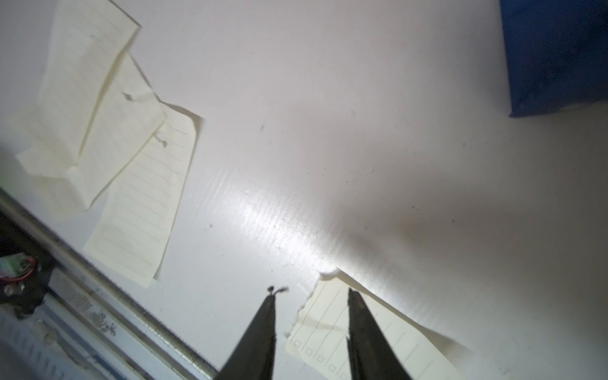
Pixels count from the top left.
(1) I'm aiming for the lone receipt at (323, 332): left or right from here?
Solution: right
